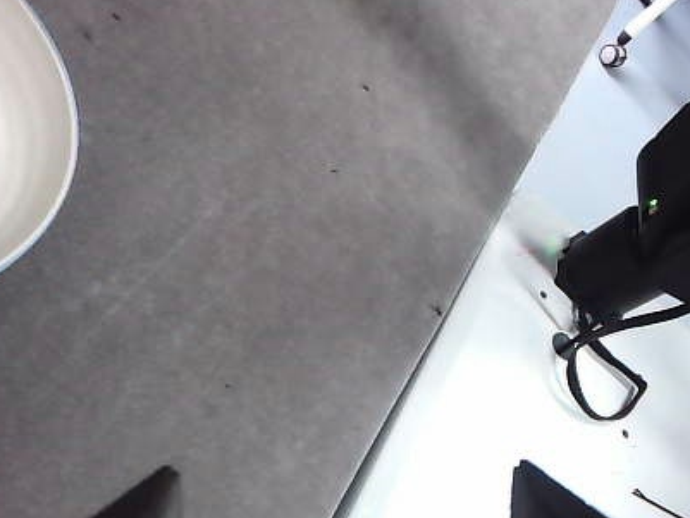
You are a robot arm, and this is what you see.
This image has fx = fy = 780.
closer to camera: the spot at pixel (x=117, y=76) or the spot at pixel (x=40, y=432)? Return JSON.
Answer:
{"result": "spot at pixel (x=40, y=432)"}
how much further back is the spot at pixel (x=222, y=176) compared to the spot at pixel (x=222, y=422)
Measure in inches. Return JSON.
Answer:
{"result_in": 2.5}
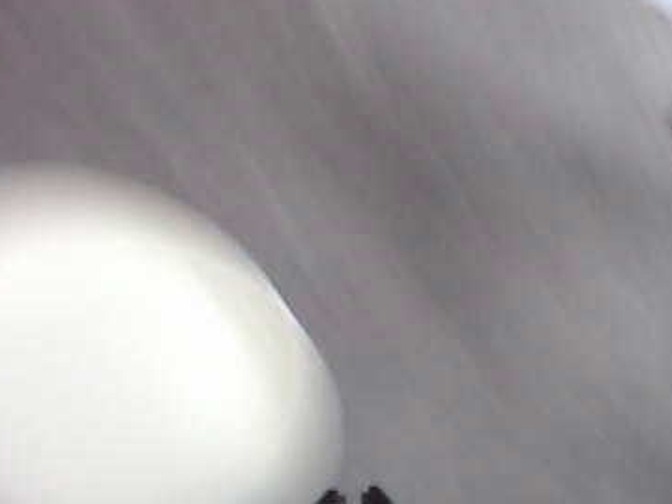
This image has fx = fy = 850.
closer to camera: the white plate near (x=100, y=368) or the spot at pixel (x=418, y=220)? Return JSON.
Answer:
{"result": "white plate near (x=100, y=368)"}
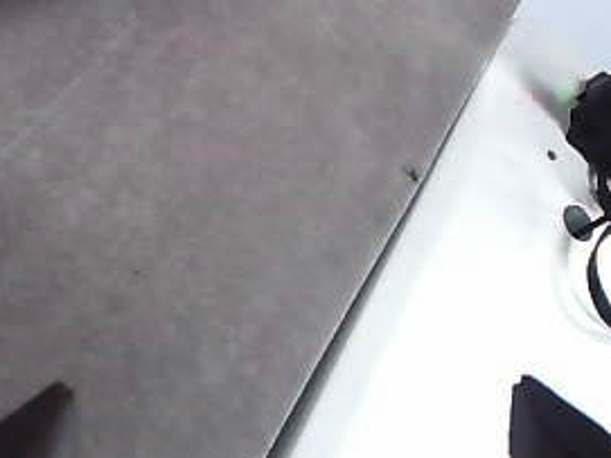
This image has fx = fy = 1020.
closer to camera: the spot at pixel (x=52, y=183) or the spot at pixel (x=323, y=244)? Return JSON.
Answer:
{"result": "spot at pixel (x=52, y=183)"}
